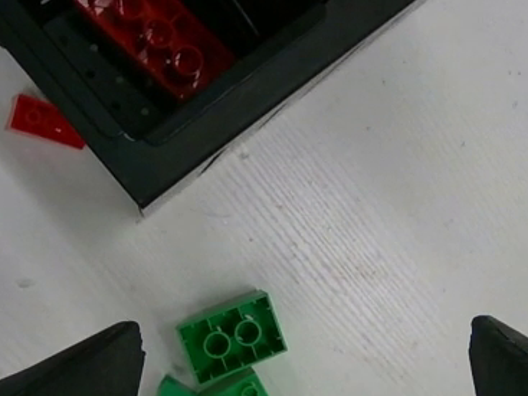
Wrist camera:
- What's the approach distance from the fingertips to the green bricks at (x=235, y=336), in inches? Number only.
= 2.7
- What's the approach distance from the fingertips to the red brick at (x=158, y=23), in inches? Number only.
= 6.2
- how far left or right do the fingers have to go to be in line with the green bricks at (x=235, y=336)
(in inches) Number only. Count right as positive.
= -1.5
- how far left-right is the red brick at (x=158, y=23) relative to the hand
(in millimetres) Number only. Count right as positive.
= -67
